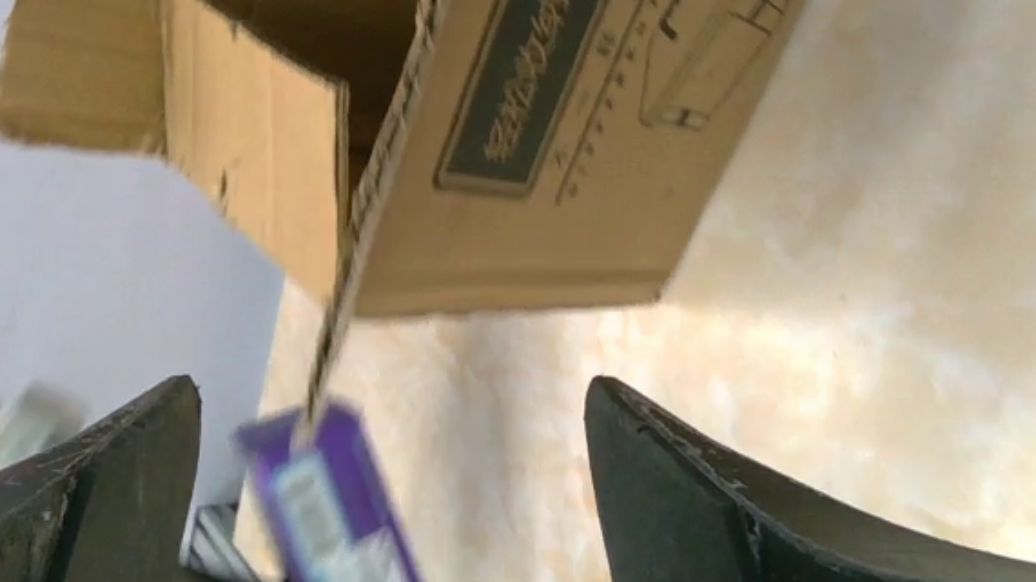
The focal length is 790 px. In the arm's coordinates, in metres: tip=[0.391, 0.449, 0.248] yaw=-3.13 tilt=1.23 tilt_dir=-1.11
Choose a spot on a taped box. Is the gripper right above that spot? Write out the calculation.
Taped box: pixel (450, 109)
Spot straight below the gripper: (868, 394)
Gap right in the picture ≈ -0.042 m
Gap up in the picture ≈ 0.081 m
Picture right, in the arm's axes = (cos(yaw), sin(yaw)) = (cos(-3.13), sin(-3.13)) = (-1.000, -0.012)
Picture up, in the arm's axes = (-sin(yaw), cos(yaw)) = (0.012, -1.000)
Move = gap right × picture right + gap up × picture up = -0.042 × (-1.000, -0.012) + 0.081 × (0.012, -1.000) = (0.043, -0.080) m
Target = tip + move = (0.391, 0.449) + (0.043, -0.080) = (0.434, 0.369) m
Length of the move = √(0.043² + (-0.080)²) = 0.091 m
Lined up (within 0.02 m)? 0.091 ≥ 0.02, so no
